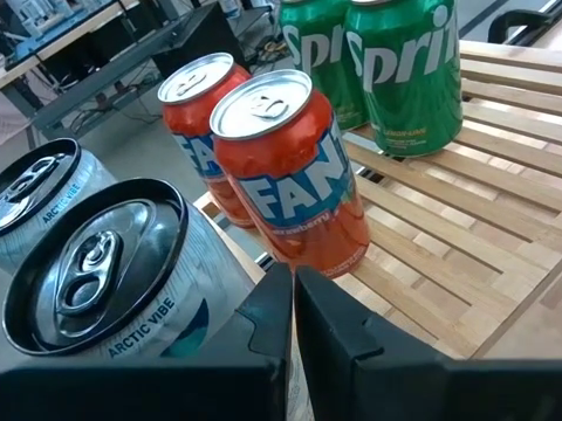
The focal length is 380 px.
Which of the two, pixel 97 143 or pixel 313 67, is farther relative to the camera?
pixel 97 143

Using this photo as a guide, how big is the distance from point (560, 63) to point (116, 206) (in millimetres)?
354

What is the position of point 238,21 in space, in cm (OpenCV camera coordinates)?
(-38.5, -168.0, 335.3)

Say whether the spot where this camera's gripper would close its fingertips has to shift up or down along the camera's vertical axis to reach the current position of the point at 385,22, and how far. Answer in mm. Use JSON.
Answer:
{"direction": "up", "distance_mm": 128}

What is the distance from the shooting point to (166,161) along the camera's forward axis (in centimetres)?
239.4

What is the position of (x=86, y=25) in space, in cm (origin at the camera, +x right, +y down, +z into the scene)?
(-117.9, -112.2, 221.3)

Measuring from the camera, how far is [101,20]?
2.257m

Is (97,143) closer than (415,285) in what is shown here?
No

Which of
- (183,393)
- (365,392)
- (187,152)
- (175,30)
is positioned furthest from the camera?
(175,30)

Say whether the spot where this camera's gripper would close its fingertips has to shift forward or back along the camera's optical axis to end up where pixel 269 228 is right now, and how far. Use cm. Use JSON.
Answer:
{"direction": "forward", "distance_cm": 10.0}

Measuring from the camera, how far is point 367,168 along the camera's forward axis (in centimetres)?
31.4

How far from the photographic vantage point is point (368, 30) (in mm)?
228

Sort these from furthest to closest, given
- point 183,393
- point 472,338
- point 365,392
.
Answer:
1. point 472,338
2. point 365,392
3. point 183,393

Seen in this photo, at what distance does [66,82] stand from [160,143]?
82.7 centimetres

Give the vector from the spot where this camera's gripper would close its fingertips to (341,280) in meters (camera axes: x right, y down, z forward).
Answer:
(0.035, 0.025, 0.135)

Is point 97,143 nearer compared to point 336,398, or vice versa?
point 336,398

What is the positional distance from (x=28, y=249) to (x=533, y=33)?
0.730 meters

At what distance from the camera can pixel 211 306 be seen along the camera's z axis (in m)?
0.093

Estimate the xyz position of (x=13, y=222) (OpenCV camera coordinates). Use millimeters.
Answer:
(-92, 4, 124)

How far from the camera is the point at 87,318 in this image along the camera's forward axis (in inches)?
3.32

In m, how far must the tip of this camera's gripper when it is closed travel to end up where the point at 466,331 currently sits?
0.138

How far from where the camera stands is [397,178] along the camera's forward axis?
0.947 feet

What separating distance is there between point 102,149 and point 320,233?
303.6 cm

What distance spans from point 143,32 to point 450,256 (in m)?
2.813

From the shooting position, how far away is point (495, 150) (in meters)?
0.275

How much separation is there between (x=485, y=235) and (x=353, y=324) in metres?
0.201

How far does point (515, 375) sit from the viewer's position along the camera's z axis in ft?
0.118
